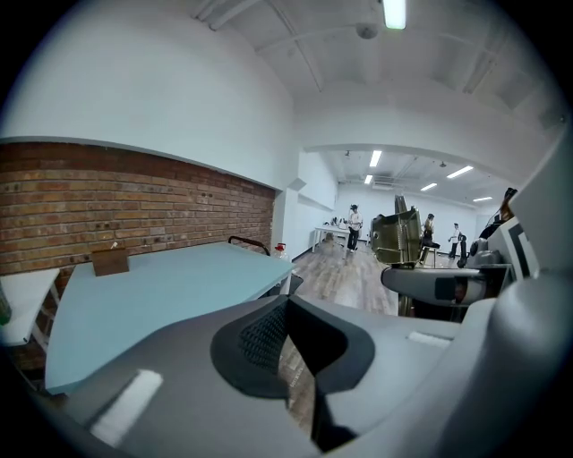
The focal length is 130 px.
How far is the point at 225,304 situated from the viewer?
0.435 meters

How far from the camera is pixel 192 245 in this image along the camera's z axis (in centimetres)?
98.4

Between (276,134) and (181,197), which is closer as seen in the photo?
(181,197)

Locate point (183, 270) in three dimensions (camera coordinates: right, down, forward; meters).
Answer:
(-0.540, 0.225, 0.602)

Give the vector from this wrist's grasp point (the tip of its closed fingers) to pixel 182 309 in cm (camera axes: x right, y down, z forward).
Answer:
(-36.1, 22.4, 24.4)

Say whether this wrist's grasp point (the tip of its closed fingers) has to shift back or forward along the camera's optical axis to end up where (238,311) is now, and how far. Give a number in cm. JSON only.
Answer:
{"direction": "back", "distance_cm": 3.5}

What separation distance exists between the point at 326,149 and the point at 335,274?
220.3cm

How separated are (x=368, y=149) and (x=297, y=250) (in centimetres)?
238.5

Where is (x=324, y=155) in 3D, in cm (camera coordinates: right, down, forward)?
(114.8, -215.7, 359.1)

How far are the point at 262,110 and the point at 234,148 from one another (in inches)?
26.96

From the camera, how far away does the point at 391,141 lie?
4.142 feet

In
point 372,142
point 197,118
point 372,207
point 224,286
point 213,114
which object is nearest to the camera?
point 224,286

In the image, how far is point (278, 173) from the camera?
1.734 meters

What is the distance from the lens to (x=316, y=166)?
3057 millimetres

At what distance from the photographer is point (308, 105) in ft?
5.581

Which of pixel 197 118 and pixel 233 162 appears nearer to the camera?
pixel 197 118

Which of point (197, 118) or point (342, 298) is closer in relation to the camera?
point (197, 118)

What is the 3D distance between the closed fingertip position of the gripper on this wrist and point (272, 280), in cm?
60.4

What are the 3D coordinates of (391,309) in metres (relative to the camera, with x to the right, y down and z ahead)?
(1.415, 1.090, 1.357)

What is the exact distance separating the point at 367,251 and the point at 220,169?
4.968m

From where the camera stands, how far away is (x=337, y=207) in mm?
5918

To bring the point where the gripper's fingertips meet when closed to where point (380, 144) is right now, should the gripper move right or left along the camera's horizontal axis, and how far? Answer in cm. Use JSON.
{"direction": "right", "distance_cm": 121.1}

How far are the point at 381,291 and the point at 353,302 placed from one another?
2.415 ft

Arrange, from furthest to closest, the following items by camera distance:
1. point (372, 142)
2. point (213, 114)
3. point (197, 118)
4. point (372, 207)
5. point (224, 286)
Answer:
point (372, 207) → point (372, 142) → point (213, 114) → point (197, 118) → point (224, 286)

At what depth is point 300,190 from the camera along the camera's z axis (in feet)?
7.887

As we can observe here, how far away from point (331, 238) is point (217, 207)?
5.261 metres

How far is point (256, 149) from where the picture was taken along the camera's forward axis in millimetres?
1289
